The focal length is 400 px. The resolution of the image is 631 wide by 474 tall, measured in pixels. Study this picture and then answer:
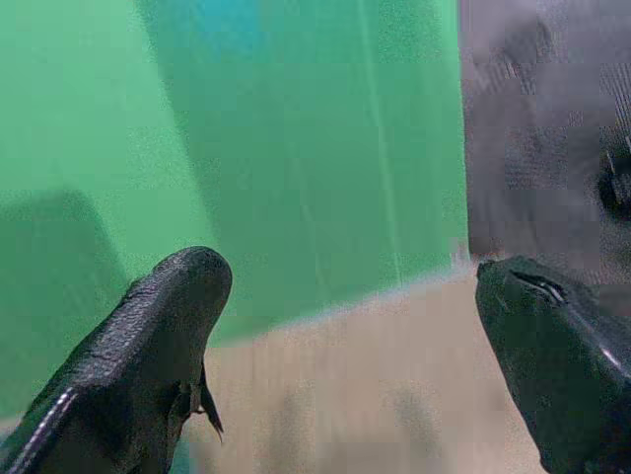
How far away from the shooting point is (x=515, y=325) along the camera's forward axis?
8.2cm

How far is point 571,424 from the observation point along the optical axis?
6.6 cm

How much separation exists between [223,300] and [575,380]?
0.07m

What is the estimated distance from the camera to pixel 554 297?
7.1cm

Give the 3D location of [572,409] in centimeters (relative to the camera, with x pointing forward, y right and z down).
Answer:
(6.6, 4.2, 2.9)

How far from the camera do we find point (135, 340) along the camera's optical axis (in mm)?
62

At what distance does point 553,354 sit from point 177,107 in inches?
10.76

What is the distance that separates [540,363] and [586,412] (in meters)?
0.01

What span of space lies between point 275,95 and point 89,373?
10.19 inches

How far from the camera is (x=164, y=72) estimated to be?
0.27 m

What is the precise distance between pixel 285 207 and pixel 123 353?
0.860ft

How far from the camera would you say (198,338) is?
84 mm

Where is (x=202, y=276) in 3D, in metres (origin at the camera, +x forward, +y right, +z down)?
(0.085, -0.025, 0.009)

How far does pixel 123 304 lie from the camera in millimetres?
72

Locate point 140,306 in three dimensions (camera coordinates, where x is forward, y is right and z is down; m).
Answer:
(0.068, -0.031, 0.012)

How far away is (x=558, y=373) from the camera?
0.07 metres

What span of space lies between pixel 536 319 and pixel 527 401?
0.69 inches

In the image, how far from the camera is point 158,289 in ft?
0.24
